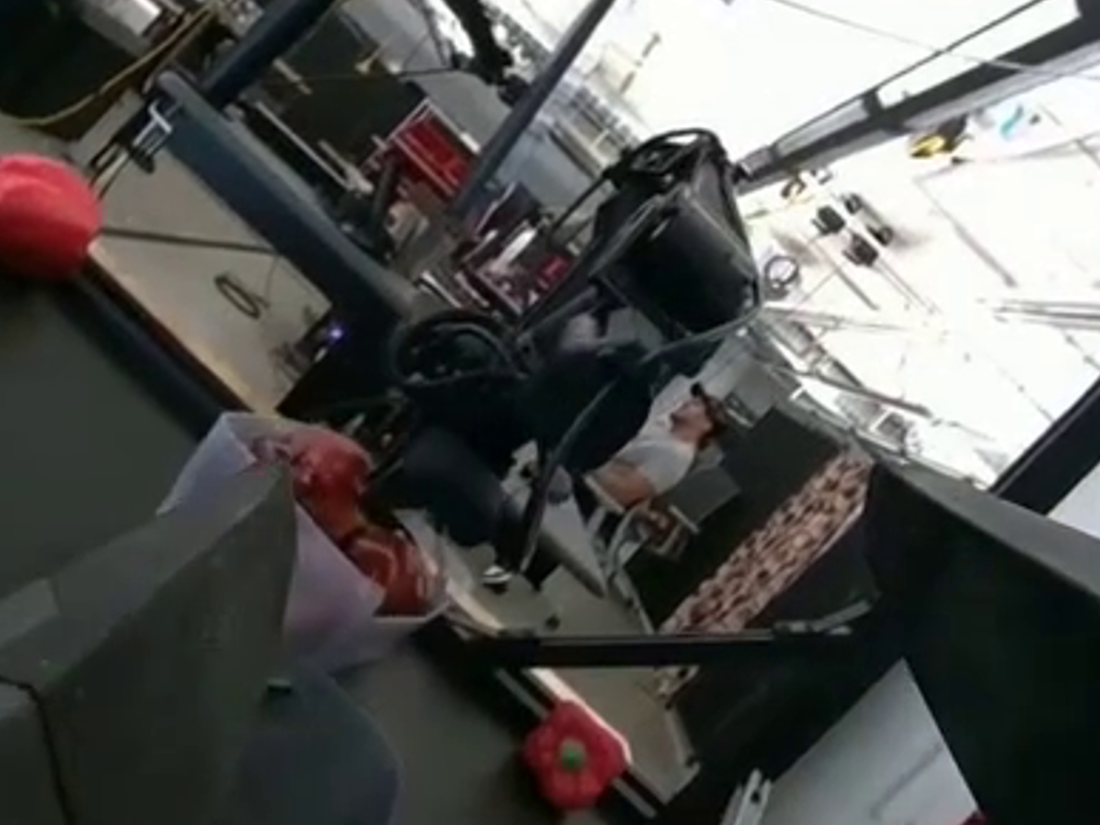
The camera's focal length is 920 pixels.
Edge to edge, the red pepper at pixel (572, 755) spans 6.5 centimeters.
